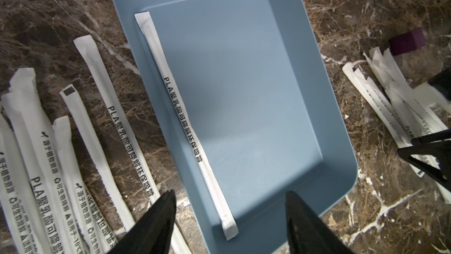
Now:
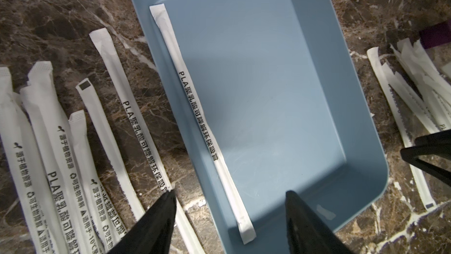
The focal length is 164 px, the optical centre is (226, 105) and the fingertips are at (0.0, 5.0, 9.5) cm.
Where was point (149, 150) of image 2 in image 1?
[134, 153]
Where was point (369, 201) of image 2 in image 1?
[341, 196]
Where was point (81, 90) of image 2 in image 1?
[65, 95]
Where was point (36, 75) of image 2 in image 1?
[19, 81]
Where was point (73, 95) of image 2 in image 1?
[57, 100]
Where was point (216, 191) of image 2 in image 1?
[201, 191]
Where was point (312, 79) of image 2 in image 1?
[291, 83]
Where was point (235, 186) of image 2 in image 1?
[219, 186]
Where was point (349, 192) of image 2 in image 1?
[323, 188]
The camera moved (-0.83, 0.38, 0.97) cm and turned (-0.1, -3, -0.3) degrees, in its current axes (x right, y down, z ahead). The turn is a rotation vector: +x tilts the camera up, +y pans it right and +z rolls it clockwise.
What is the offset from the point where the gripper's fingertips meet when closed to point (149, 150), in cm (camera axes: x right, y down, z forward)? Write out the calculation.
Match in image 1: (134, 153)
Lens distortion: small
With the camera's turn undone = (134, 153) rotated by (0.1, 3, 0.3) degrees = (145, 151)
Shift in x = 145 - 149 = -4 px, too small to triangulate
Depth by eye ~ 15.6 cm
Right of the camera ~ -7.3 cm
Down from the camera ~ 4.0 cm
From the fingertips = (right, down, depth) - fingertips = (-7.3, 4.0, 15.6) - (0.0, 5.0, 9.5) = (-7.3, -1.0, 6.1) cm
Between the fingers? no
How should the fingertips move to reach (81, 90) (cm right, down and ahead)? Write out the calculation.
Match in image 1: (65, 95)
Lens distortion: small
With the camera's turn undone = (65, 95) rotated by (0.1, 3, 0.3) degrees = (81, 94)
Shift in y = 94 - 90 = 4 px, too small to triangulate
Depth by eye ~ 14.7 cm
Right of the camera = (x - centre x) * depth / focal length = (81 - 226) * 14.7 / 164 = -13.0 cm
Down from the camera = (y - centre y) * depth / focal length = (90 - 105) * 14.7 / 164 = -1.3 cm
From the fingertips = (right, down, depth) - fingertips = (-13.0, -1.3, 14.7) - (0.0, 5.0, 9.5) = (-13.0, -6.3, 5.2) cm
Between the fingers? no
